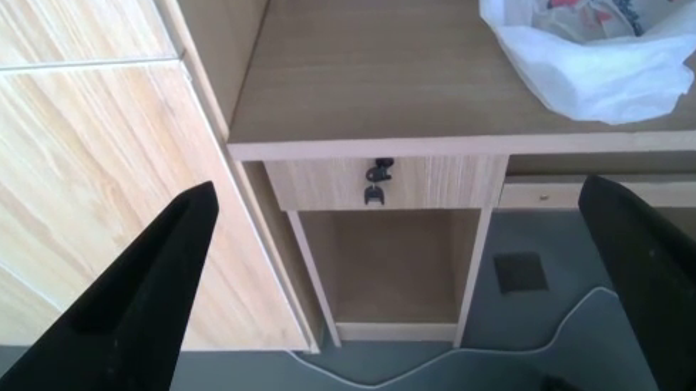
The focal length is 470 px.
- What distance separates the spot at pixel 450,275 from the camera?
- I'd say 38.7 inches.
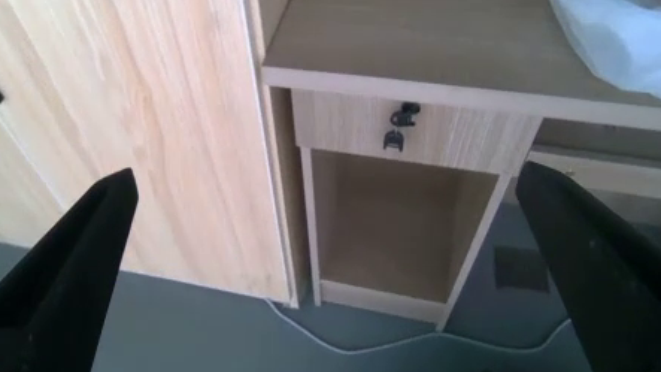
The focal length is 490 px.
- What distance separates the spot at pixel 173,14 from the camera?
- I'd say 19.8 inches.
